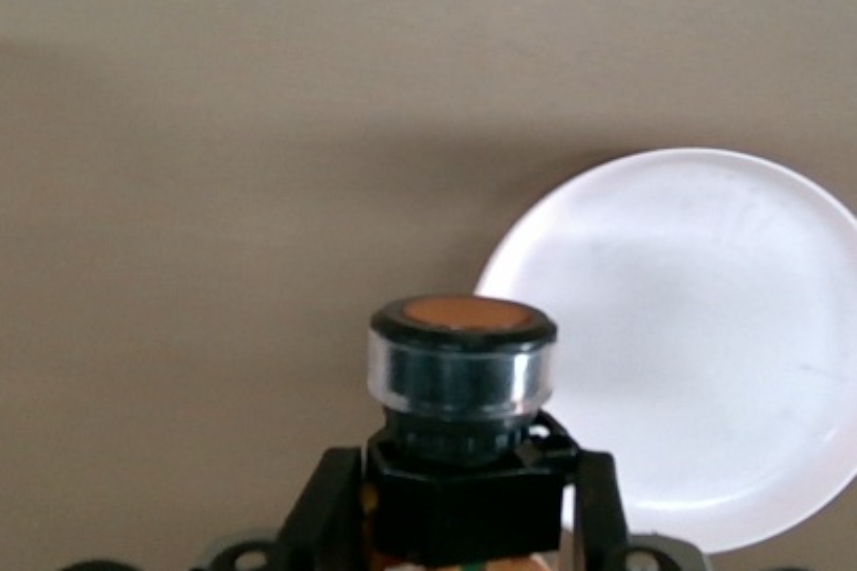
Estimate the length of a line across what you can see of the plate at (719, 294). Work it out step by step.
True span ≈ 18.0 cm
Opposite edges: (604, 164), (828, 500)
Span in pixels = √((828 - 604)² + (500 - 164)²) = 404 px
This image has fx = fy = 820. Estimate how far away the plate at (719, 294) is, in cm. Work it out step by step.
Distance from the camera = focal length · true span / span in pixels = 820 · 18.0 / 404 = 36.5 cm
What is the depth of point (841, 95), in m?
0.339
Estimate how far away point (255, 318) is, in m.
0.369
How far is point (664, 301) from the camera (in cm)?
35.5
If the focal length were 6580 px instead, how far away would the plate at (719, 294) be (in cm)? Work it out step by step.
Distance from the camera = focal length · true span / span in pixels = 6580 · 18.0 / 404 = 293.2 cm
